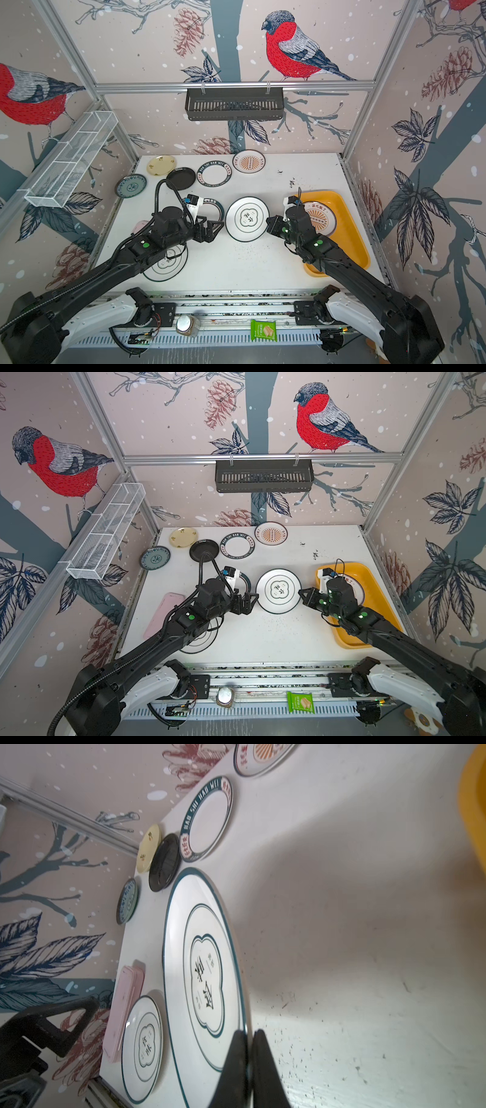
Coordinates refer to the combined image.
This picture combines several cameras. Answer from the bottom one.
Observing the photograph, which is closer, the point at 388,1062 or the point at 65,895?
the point at 388,1062

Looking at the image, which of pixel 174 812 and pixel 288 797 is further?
pixel 174 812

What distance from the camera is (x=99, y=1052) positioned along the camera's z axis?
651 millimetres

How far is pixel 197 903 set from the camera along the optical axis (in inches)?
6.52

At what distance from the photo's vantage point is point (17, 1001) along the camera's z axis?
1.806ft

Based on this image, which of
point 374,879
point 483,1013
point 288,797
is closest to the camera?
point 483,1013

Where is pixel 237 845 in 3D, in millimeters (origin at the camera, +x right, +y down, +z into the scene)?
(-9, -136, 366)

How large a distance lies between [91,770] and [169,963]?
0.614 metres

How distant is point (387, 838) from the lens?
0.200 metres

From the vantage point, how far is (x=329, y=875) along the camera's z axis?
235 mm

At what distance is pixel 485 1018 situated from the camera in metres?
0.137

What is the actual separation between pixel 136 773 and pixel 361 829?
1.940 feet

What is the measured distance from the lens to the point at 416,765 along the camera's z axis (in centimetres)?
19.5

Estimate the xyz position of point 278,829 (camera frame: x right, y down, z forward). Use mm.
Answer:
(54, -137, 306)

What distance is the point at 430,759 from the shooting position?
0.188 metres

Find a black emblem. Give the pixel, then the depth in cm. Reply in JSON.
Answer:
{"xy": [205, 970], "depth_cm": 16.8}

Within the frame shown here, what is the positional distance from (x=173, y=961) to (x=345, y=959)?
17.9 centimetres
